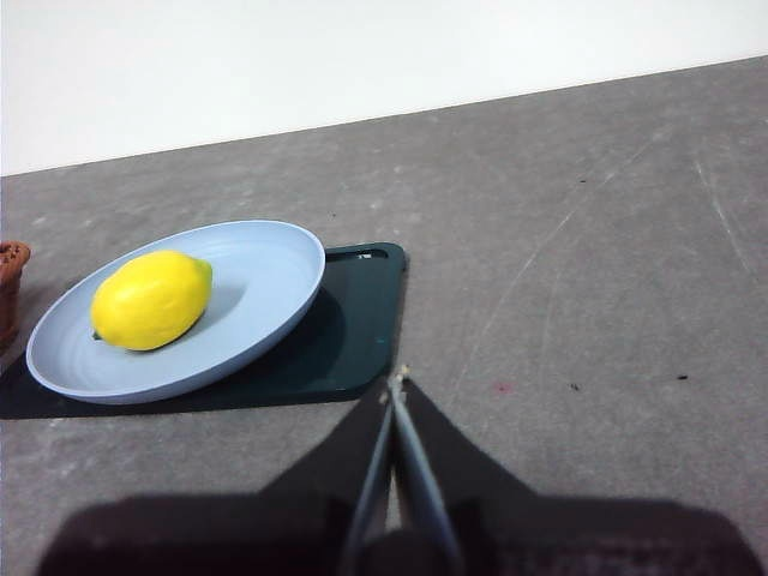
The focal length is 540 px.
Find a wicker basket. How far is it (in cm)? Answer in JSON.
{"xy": [15, 252], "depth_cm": 40.4}
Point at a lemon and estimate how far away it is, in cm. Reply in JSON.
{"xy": [156, 294], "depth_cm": 33.4}
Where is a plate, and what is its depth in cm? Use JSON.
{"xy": [268, 263], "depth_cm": 41.7}
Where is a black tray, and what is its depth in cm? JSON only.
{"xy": [340, 347], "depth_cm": 33.7}
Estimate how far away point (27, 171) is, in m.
0.815
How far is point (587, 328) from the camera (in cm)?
31.9
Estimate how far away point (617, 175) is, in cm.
47.2
